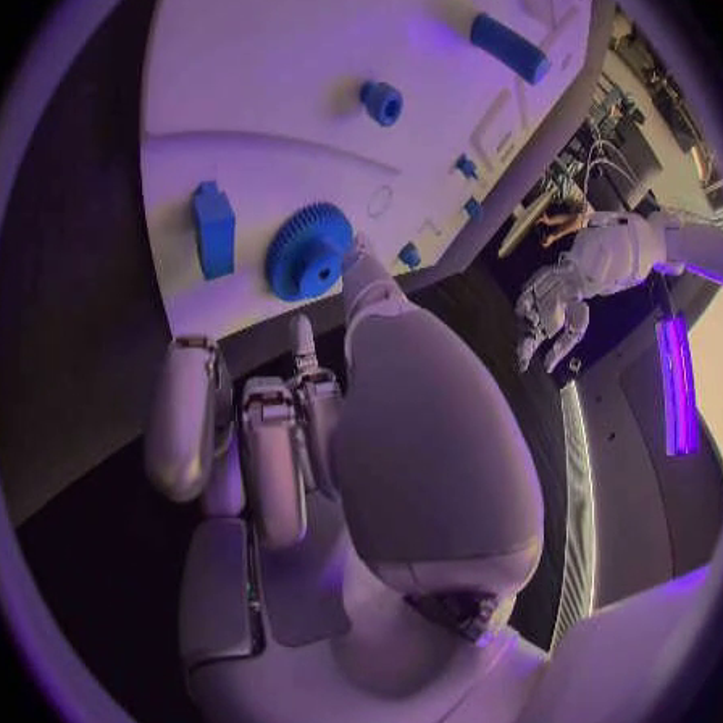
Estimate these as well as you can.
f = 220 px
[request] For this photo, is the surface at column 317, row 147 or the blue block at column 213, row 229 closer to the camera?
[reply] I'd say the blue block at column 213, row 229.
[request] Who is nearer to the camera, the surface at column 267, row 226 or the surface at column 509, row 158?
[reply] That's the surface at column 267, row 226.
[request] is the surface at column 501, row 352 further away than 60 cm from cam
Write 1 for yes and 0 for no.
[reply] 1
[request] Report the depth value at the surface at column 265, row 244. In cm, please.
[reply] Close to 10.6 cm.
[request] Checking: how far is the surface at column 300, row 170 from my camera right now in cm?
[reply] Its depth is about 8.5 cm.
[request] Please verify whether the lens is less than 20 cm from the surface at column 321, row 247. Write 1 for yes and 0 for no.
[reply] 1
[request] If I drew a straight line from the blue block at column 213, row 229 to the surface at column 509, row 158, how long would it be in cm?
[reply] About 35.1 cm apart.
